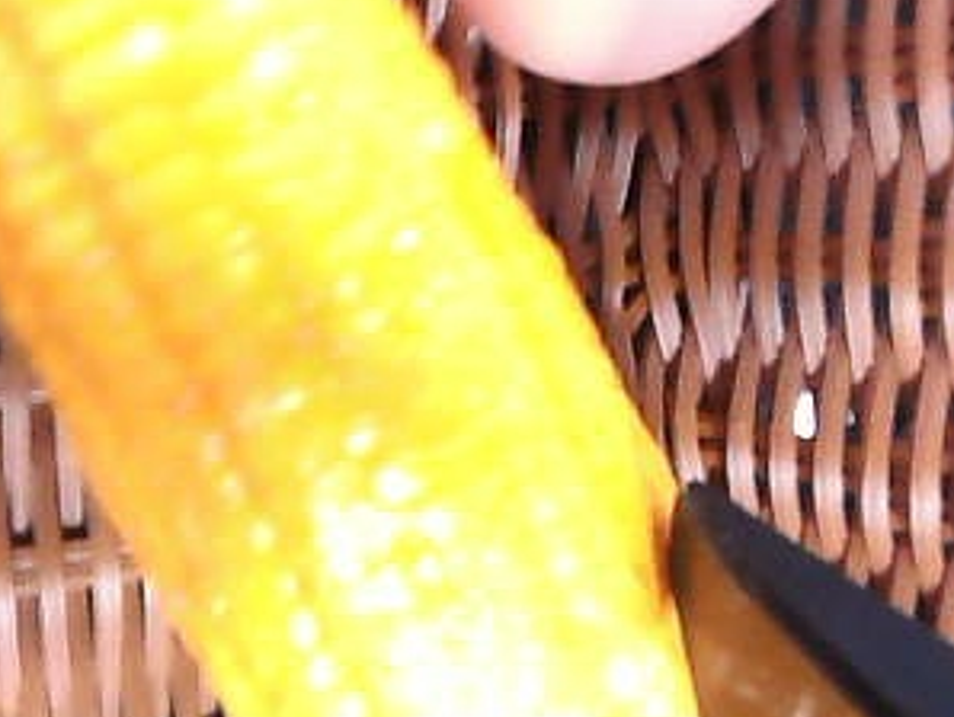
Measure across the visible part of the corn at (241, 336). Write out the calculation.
Physical span ≈ 4.1 cm
Opposite edges: (67, 430), (510, 193)
Apparent span = √((510 - 67)² + (430 - 193)²) = 502 px
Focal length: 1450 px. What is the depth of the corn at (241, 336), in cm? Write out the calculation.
Depth = focal length · physical span / apparent span = 1450 · 4.1 / 502 = 11.8 cm
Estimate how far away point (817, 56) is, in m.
0.15
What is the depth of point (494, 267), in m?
0.11
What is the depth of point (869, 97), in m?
0.15
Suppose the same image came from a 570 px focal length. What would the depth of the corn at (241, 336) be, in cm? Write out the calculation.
Depth = focal length · physical span / apparent span = 570 · 4.1 / 502 = 4.7 cm
